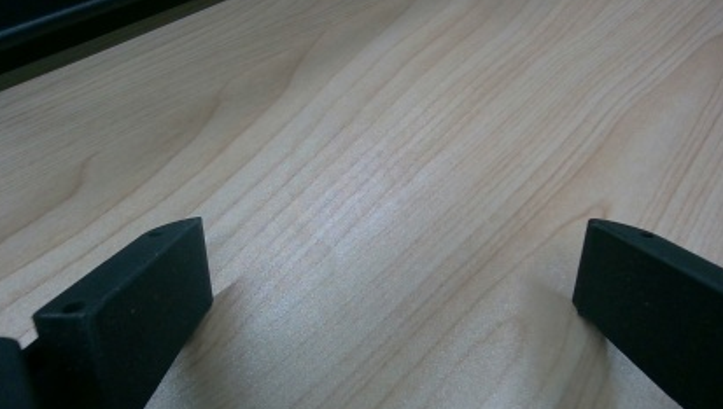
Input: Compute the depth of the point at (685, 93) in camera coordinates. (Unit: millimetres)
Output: 119
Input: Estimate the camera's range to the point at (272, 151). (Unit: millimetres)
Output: 101
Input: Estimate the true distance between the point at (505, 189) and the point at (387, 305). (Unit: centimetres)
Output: 4.3
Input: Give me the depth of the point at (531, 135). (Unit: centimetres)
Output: 10.6
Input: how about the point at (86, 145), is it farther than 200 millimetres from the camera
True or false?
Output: False.
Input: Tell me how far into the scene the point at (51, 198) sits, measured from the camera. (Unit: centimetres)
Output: 8.9
